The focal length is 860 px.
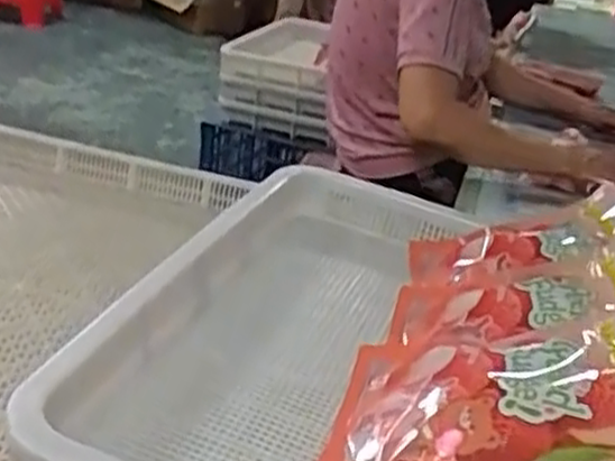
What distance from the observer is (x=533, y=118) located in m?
1.539

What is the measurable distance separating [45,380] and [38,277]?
32.2cm

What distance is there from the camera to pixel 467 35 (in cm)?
137.4

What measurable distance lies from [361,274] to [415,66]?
1.623 feet

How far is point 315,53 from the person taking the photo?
217.3 cm

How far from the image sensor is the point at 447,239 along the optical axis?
0.831m

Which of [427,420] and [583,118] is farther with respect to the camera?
[583,118]

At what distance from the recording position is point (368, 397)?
0.609 meters

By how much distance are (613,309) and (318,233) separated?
0.310m

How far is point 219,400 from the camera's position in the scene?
60.6 centimetres

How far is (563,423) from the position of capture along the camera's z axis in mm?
504

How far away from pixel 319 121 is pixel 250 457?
138.4cm

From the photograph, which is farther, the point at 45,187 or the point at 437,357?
the point at 45,187

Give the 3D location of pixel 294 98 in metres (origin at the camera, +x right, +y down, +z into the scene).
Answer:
(-0.029, -0.297, 1.926)

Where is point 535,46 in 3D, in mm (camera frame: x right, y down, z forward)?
(539, -435, 2026)

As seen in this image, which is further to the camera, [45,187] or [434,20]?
[434,20]

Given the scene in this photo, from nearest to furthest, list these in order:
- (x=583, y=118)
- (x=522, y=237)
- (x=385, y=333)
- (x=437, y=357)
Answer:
1. (x=437, y=357)
2. (x=385, y=333)
3. (x=522, y=237)
4. (x=583, y=118)

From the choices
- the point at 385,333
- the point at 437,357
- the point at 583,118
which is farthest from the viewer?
the point at 583,118

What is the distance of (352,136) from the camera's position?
146.8 cm

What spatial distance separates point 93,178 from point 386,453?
23.94 inches

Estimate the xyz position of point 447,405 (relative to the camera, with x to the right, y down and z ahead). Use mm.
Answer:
(89, 111, 546)

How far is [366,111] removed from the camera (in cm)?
137.4

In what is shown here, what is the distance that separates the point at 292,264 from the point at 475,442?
31.5 cm
